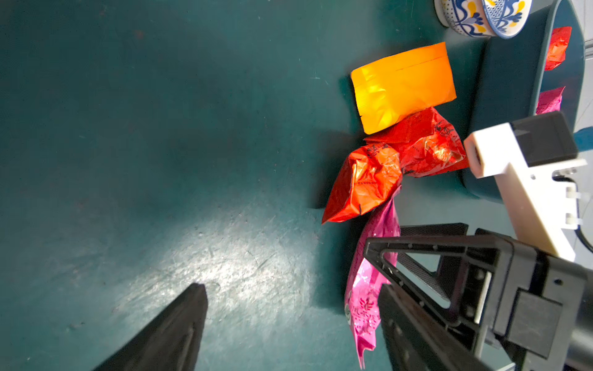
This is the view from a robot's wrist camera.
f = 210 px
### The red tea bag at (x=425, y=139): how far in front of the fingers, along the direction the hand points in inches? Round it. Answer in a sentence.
Projected onto the approach axis, the distance from the fingertips to the red tea bag at (x=425, y=139) comes to 4 inches.

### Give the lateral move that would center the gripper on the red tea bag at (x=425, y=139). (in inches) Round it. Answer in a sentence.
The lateral move that lines the hand up with the red tea bag at (x=425, y=139) is 4 inches right.

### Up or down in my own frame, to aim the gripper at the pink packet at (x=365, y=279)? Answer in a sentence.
To aim directly at the pink packet at (x=365, y=279), the end effector must shift, in its own frame, down.

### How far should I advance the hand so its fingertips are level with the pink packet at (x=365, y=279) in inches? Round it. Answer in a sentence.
Along where the gripper points, the separation between its tips and the pink packet at (x=365, y=279) is 2 inches.

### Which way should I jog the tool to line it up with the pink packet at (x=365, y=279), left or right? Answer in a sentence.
The pink packet at (x=365, y=279) lies to the gripper's right.

